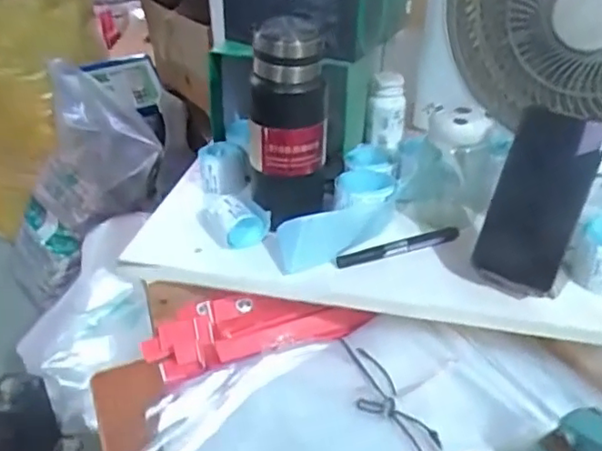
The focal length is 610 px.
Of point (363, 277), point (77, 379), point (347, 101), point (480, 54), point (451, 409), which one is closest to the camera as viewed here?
point (451, 409)

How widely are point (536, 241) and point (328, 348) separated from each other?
0.746ft

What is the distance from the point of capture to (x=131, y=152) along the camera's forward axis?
1.41 metres

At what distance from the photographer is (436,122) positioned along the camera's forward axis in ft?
2.08

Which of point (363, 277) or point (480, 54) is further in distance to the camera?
point (480, 54)

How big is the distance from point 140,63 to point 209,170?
920 millimetres

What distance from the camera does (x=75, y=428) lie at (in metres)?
0.93

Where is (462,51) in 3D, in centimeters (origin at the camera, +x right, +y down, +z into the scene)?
(20.5, -22.1, 77.7)

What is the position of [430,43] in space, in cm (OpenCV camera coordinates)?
(16.8, -23.6, 79.4)

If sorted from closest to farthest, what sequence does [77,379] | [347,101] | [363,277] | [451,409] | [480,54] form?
[451,409] → [363,277] → [347,101] → [480,54] → [77,379]

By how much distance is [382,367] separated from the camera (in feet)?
1.98

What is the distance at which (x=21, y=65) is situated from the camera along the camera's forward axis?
4.717 ft

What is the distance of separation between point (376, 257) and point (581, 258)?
0.666 ft

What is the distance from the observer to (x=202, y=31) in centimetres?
147.2

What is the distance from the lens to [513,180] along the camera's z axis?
1.905ft

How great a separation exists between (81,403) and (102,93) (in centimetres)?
82.6

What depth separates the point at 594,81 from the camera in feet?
2.21

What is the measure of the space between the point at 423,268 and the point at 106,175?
988 mm

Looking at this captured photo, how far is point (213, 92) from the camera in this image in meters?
0.81

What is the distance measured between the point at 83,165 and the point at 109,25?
104.2 cm

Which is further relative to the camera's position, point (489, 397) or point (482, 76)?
point (482, 76)

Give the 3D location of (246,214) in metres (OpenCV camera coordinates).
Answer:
(-0.057, -0.012, 0.645)

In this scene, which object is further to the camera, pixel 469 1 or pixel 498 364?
pixel 469 1
